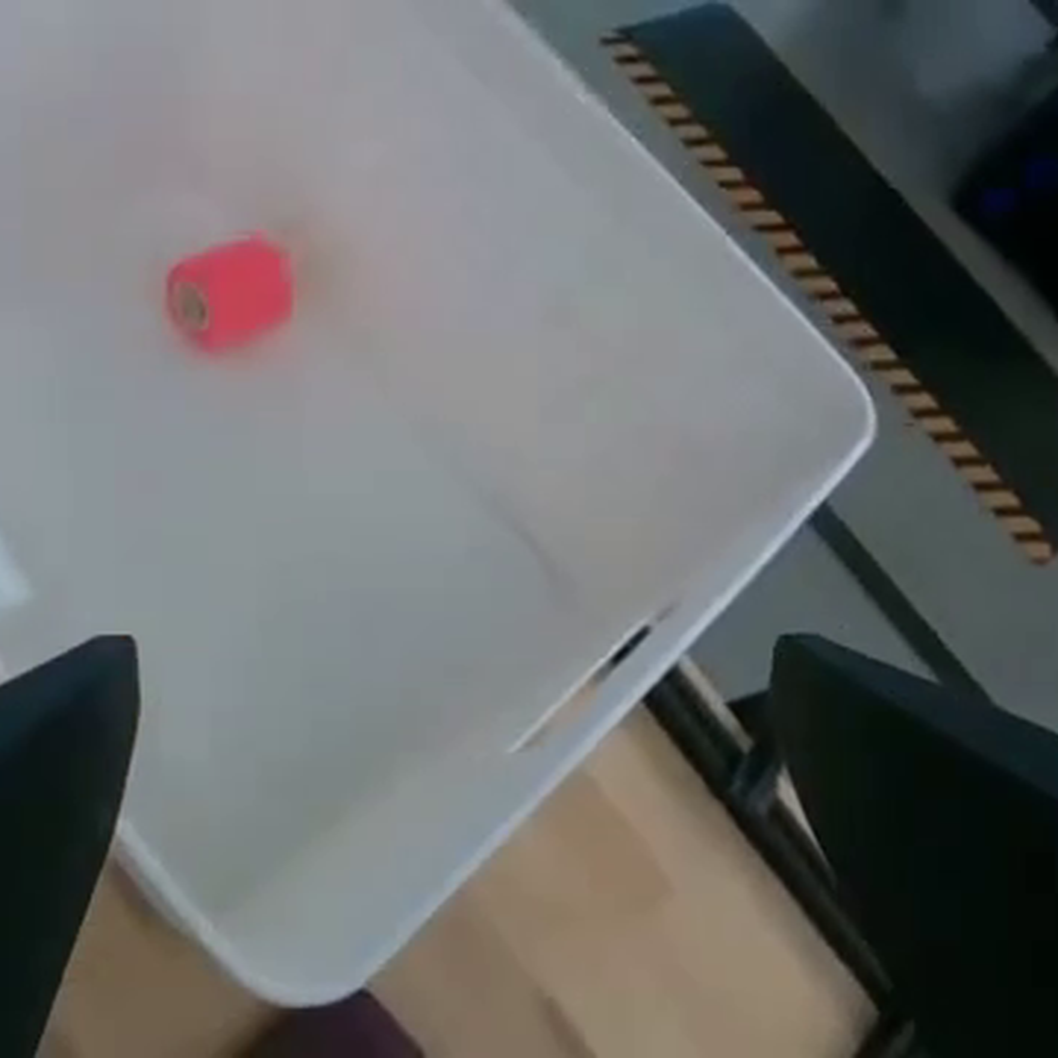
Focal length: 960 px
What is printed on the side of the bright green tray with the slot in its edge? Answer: The tray with the slot is white or light grey, not bright green, and no printing can be seen on it.
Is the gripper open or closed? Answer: It is open.
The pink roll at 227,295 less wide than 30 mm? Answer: No.
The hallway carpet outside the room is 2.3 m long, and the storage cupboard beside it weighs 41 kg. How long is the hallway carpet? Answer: The hallway carpet is 2.3 m long.
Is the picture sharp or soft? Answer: The picture is rather soft and blurry, with little fine detail.
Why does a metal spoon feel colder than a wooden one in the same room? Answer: Metal conducts heat away from your hand faster than wood does.
